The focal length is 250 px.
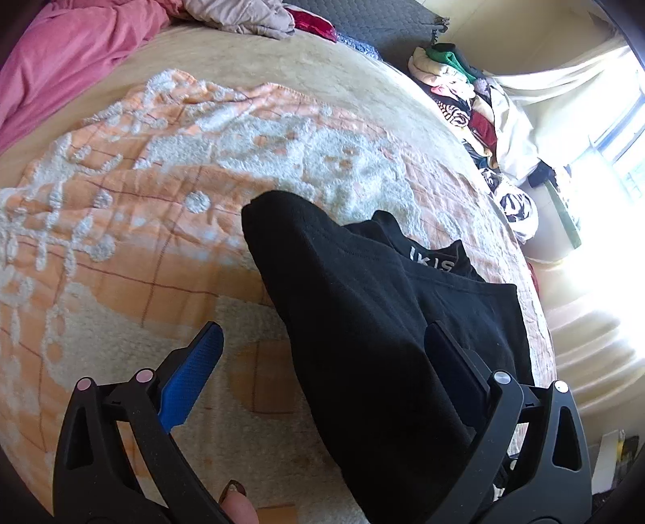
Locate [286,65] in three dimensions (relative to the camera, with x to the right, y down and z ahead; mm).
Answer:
(-86, -465, 467)

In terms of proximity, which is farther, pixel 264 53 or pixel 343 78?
pixel 343 78

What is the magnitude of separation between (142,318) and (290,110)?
0.332 meters

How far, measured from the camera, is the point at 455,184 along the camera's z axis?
1.627ft

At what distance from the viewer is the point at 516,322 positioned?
288 mm

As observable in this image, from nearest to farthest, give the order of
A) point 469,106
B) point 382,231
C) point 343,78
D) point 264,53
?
point 382,231, point 264,53, point 343,78, point 469,106

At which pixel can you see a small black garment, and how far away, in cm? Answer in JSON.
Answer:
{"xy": [355, 306], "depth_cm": 11.9}

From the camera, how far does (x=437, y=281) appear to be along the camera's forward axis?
0.827ft

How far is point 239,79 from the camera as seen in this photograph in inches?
13.40

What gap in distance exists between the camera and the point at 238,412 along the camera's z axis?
0.128 m

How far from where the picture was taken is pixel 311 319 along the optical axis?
12.1 cm

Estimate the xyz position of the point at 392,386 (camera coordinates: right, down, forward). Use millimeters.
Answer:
(34, 62, 105)

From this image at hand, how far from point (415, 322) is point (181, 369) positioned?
0.148 metres

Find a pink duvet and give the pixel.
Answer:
(69,57)

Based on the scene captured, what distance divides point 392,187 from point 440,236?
101 millimetres

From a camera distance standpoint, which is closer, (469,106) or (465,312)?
(465,312)

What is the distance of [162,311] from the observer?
5.29 inches

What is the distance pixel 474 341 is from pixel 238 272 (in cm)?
24.7

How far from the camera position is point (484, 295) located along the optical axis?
0.294 m
